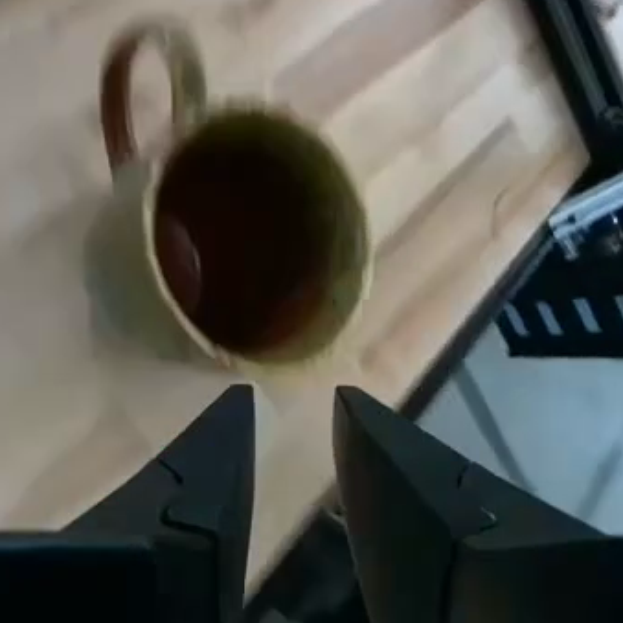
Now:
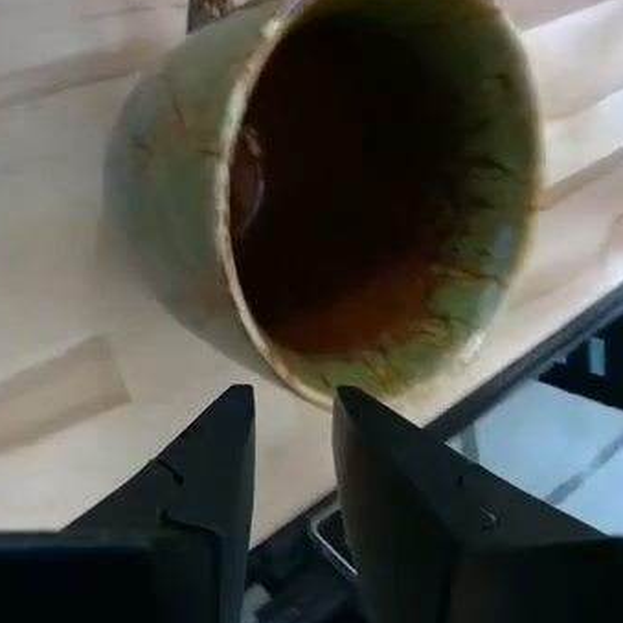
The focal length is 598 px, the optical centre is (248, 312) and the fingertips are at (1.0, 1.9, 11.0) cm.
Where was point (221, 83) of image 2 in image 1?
[135, 205]
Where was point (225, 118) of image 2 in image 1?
[143, 225]
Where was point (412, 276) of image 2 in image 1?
[311, 287]
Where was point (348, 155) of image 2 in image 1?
[246, 223]
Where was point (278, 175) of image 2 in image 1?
[206, 251]
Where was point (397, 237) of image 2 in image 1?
[294, 266]
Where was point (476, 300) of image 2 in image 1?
[353, 287]
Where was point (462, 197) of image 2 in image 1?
[315, 223]
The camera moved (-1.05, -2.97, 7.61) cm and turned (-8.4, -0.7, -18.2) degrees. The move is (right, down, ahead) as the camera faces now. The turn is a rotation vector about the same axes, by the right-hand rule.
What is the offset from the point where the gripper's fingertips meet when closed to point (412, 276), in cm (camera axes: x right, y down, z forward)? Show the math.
Match in image 1: (311, 287)
Lens distortion: small
Corrected for the turn = (311, 287) rotated by (8.4, 0.7, 18.2) degrees = (338, 222)
Disparity in x = 338 - 412 = -74 px
Pixels from centre = 338 - 248 = 90 px
Depth = (focal length × move right - pixels from centre × move ahead) / disparity = (598 × (-1.05) - 90 × 7.61) / (-74) = (-627.9 - 684.9) / (-74) = -1312.8 / (-74) = 17.7 cm
Right of the camera = (x - centre x) × depth / focal length = (412 - 248) × 17.7 / 598 = 4.9 cm
Down from the camera = (y - centre y) × depth / focal length = (276 - 312) × 17.7 / 598 = -1.1 cm
From the fingertips = (right, down, depth) - fingertips = (4.9, -1.1, 17.7) - (1.0, 1.9, 11.0) = (3.9, -3.0, 6.7) cm
Would closing now pinch that exact spot? no
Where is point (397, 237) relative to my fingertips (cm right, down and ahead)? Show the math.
Match in image 1: (294, 266)
Lens distortion: small
Corrected for the turn = (294, 266) rotated by (8.4, 0.7, 18.2) degrees = (329, 196)
Disparity in x = 329 - 397 = -68 px
Pixels from centre = 329 - 248 = 81 px
Depth = (focal length × move right - pixels from centre × move ahead) / disparity = (598 × (-1.05) - 81 × 7.61) / (-68) = (-627.9 - 616.41) / (-68) = -1244.31 / (-68) = 18.3 cm
Right of the camera = (x - centre x) × depth / focal length = (397 - 248) × 18.3 / 598 = 4.6 cm
Down from the camera = (y - centre y) × depth / focal length = (237 - 312) × 18.3 / 598 = -2.3 cm
From the fingertips = (right, down, depth) - fingertips = (4.6, -2.3, 18.3) - (1.0, 1.9, 11.0) = (3.6, -4.2, 7.3) cm
Would closing now pinch that exact spot? no
